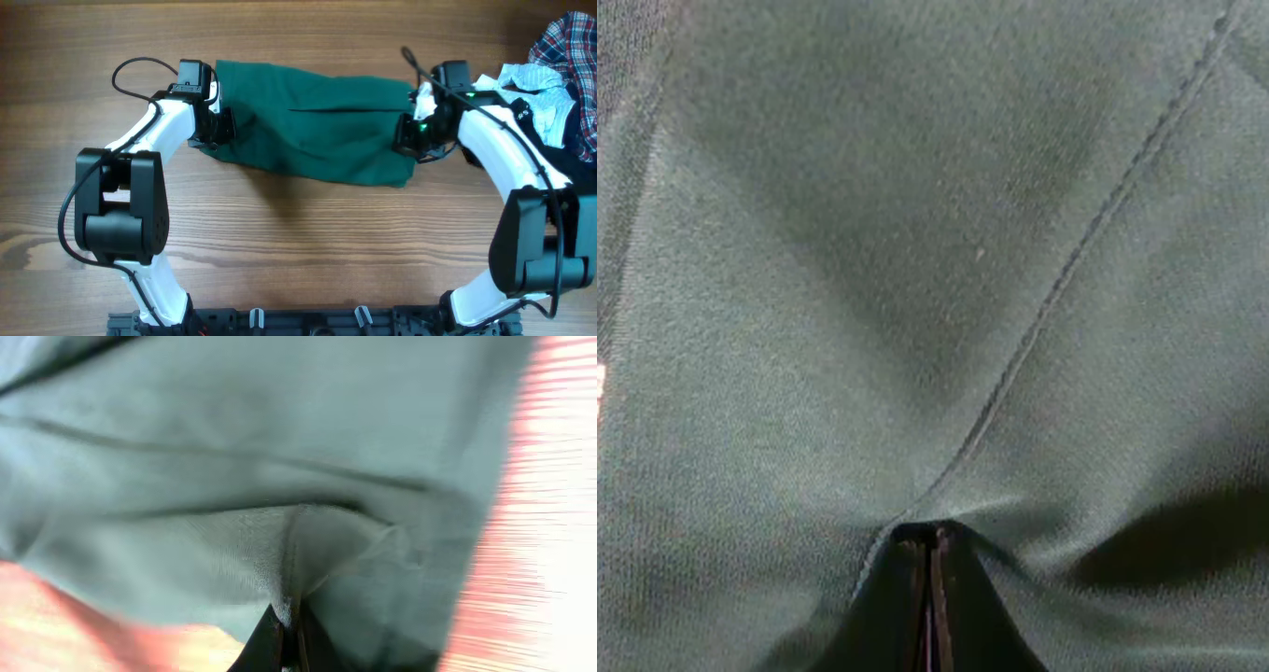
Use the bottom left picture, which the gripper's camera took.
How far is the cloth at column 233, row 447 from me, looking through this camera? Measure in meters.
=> 0.154 m
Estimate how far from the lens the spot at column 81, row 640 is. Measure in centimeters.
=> 30.4 cm
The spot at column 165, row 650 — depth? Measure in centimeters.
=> 25.0 cm
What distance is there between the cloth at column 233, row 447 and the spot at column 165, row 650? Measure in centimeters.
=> 19.5 cm
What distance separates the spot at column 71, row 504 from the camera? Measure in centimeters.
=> 22.0 cm
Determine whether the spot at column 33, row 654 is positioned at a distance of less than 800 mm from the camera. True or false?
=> true
